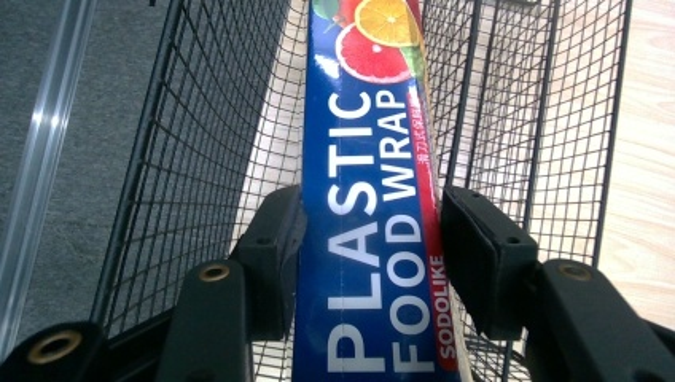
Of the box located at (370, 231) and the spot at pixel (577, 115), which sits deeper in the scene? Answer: spot at pixel (577, 115)
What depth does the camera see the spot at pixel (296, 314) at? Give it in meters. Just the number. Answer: 0.087
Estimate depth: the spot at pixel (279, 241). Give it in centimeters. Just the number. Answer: 7.6
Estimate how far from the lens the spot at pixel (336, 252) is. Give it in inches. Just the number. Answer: 3.7
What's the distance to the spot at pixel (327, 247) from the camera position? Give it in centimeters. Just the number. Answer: 9.4
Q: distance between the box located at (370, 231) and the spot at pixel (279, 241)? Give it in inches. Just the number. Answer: 1.2
